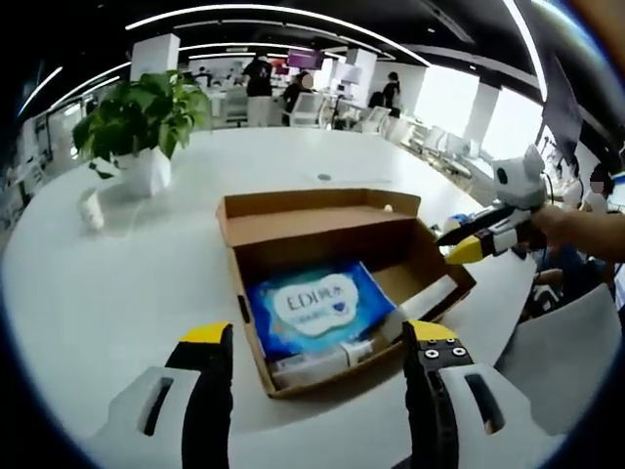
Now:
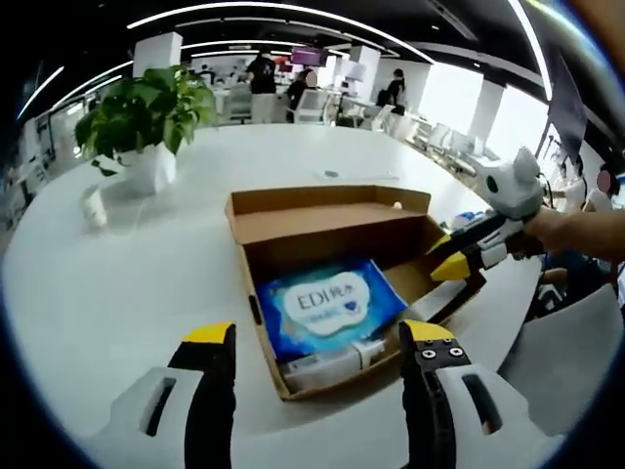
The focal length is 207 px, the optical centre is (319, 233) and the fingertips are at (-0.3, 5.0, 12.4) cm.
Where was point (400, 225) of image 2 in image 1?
[390, 227]
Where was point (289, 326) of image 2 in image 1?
[279, 326]
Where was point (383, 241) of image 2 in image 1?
[372, 244]
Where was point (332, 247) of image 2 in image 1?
[322, 249]
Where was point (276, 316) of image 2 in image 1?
[266, 316]
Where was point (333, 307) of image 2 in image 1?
[321, 308]
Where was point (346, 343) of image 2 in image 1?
[334, 343]
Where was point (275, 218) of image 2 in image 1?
[267, 221]
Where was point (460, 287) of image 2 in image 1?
[450, 289]
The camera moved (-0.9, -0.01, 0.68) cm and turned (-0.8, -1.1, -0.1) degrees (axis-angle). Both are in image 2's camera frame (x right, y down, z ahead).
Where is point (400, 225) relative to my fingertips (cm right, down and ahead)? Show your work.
In image 1: (390, 227)
Lens distortion: small
With the camera's turn undone = (390, 227) rotated by (0.8, 1.1, 0.1) degrees = (395, 224)
Shift in x = 395 - 400 = -5 px, too small to triangulate
Depth ≈ 29.7 cm
Right of the camera ≈ 12.4 cm
Down from the camera ≈ -1.3 cm
From the fingertips = (right, down, depth) - fingertips = (12.4, -1.3, 29.7) - (-0.3, 5.0, 12.4) = (12.7, -6.3, 17.3) cm
Between the fingers? no
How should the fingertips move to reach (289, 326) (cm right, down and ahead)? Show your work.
In image 1: (279, 326)
Lens distortion: small
With the camera's turn undone = (279, 326) rotated by (0.8, 1.1, 0.1) degrees = (283, 322)
Shift in x = 283 - 289 = -6 px, too small to triangulate
Depth ≈ 20.8 cm
Right of the camera ≈ -3.2 cm
Down from the camera ≈ 10.1 cm
From the fingertips = (right, down, depth) - fingertips = (-3.2, 10.1, 20.8) - (-0.3, 5.0, 12.4) = (-2.9, 5.1, 8.4) cm
Between the fingers? no
